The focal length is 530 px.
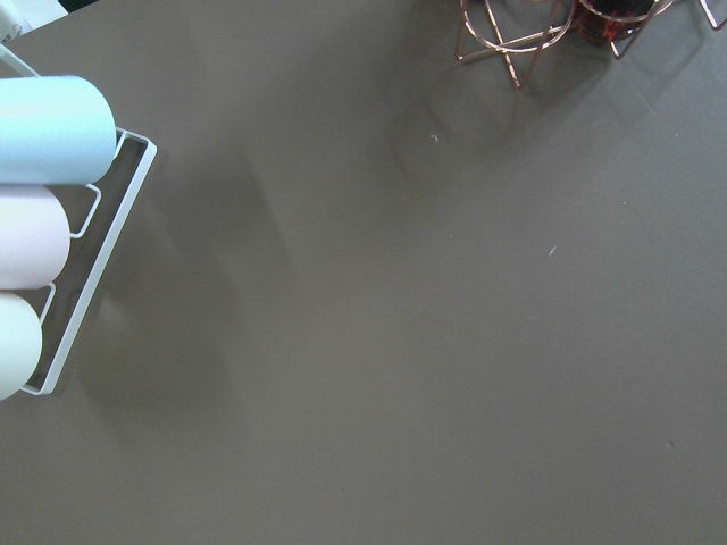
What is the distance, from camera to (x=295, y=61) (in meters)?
0.472

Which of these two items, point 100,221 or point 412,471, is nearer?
point 412,471

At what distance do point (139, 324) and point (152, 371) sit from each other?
0.041 m

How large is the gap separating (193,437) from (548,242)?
0.324 meters

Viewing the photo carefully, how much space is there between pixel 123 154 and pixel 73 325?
0.152 meters

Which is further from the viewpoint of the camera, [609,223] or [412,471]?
[609,223]

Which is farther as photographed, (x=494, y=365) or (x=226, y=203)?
(x=226, y=203)

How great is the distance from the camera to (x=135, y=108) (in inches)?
18.63

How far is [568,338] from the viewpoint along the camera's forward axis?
41.4 centimetres

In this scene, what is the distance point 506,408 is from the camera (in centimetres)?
40.8

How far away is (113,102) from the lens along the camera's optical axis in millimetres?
476

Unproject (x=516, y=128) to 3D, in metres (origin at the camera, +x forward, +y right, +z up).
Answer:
(0.449, 0.129, 0.125)

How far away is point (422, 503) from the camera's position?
398 millimetres

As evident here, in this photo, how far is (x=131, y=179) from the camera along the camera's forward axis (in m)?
0.459

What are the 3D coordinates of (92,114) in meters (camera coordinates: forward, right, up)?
(0.354, -0.182, 0.108)

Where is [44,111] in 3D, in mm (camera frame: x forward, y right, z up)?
(332, -201, 103)

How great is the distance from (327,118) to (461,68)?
4.92 inches

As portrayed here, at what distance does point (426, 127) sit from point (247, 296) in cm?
20.9

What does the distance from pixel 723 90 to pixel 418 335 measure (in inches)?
13.07

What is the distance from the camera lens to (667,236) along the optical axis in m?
0.424

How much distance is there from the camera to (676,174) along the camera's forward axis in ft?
1.423
